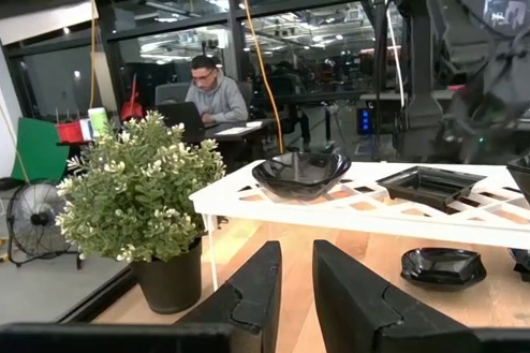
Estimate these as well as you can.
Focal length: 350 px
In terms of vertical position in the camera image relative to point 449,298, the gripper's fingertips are further up.
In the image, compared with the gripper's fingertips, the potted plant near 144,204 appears higher.
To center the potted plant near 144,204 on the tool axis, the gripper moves 12 centimetres to the left and 6 centimetres down.
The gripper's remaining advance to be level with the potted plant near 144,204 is 19 centimetres.
